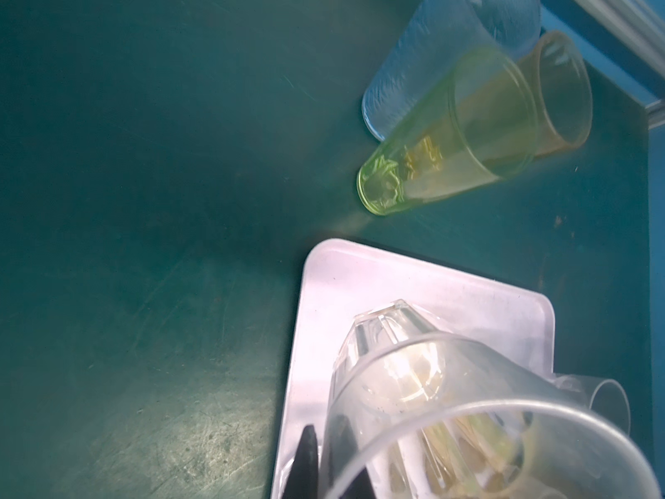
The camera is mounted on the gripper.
Pixel (367, 238) is how far from the camera?
(a) 208 mm
(b) 143 mm
(c) 440 mm
(d) 303 mm
(d) 303 mm

How far does pixel (515, 327) lie from the point of view of this shot?
(a) 382 mm
(b) 132 mm
(c) 268 mm
(d) 189 mm
(a) 382 mm

Roughly how much farther back than pixel (47, 35) is pixel (438, 223)?
(a) 284 mm
(b) 139 mm
(b) 139 mm

I wonder if pixel (97, 49) is further away from the camera than pixel (456, 226).
(a) No
(b) Yes
(a) No

Camera distance of pixel (73, 464)?
(a) 761 mm
(b) 178 mm
(c) 368 mm
(d) 86 mm
(b) 178 mm

Measure how far pixel (367, 238) and pixel (438, 223) are from each other.
(a) 191 mm
(b) 350 mm
(c) 642 mm
(d) 104 mm
(d) 104 mm

